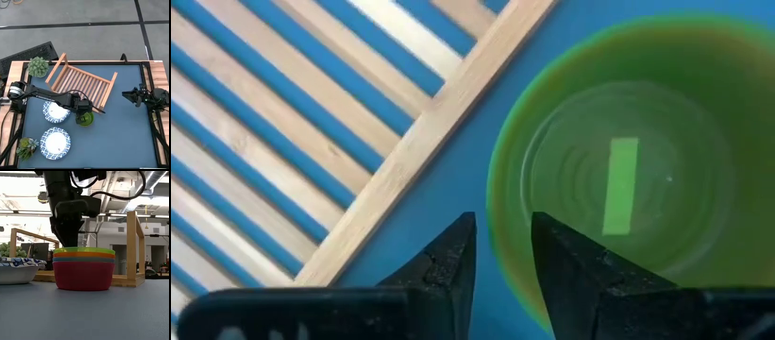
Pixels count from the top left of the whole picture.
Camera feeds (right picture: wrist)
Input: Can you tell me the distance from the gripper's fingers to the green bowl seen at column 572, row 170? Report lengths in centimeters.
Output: 5.3 centimeters
